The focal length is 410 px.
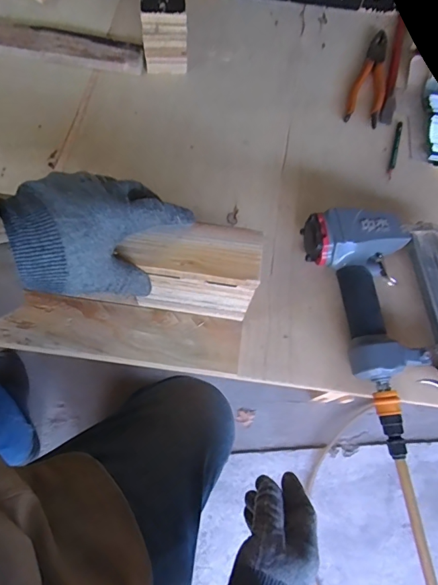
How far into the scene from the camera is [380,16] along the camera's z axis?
0.684 meters

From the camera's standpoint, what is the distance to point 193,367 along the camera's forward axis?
1.440 feet

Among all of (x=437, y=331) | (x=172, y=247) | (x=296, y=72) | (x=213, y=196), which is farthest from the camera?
(x=296, y=72)

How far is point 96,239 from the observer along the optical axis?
30.5 centimetres

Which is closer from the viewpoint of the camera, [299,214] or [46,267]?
[46,267]

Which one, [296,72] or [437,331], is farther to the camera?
[296,72]

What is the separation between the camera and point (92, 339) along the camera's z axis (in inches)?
17.18

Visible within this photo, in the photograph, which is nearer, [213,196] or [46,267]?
[46,267]

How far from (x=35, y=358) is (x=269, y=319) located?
0.690 meters

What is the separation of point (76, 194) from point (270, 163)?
0.327m

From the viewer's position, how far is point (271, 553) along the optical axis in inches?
14.88

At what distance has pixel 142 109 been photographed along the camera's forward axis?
57.3 cm

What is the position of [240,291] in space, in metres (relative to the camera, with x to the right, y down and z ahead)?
(0.021, -0.001, 0.387)

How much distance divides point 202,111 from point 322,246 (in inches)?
10.85

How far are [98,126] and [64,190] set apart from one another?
1.006 feet

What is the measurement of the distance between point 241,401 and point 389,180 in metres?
0.653

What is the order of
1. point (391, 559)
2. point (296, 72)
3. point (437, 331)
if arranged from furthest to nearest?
point (391, 559)
point (296, 72)
point (437, 331)

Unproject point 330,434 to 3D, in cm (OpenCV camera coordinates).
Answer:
(27.5, 34.7, 100.9)

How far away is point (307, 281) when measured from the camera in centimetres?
50.3

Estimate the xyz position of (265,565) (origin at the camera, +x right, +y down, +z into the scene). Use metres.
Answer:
(0.042, 0.247, 0.372)

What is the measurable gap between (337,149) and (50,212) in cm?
42.8

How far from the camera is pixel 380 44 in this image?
0.647 metres

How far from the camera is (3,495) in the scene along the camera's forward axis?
37.4 cm
